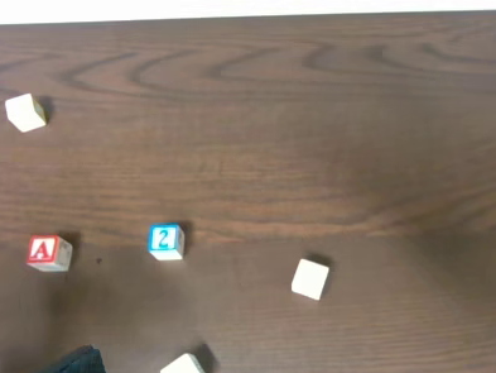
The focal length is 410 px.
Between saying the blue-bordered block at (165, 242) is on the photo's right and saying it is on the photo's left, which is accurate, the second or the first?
The second
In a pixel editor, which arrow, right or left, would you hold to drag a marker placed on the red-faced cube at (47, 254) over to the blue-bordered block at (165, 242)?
Right
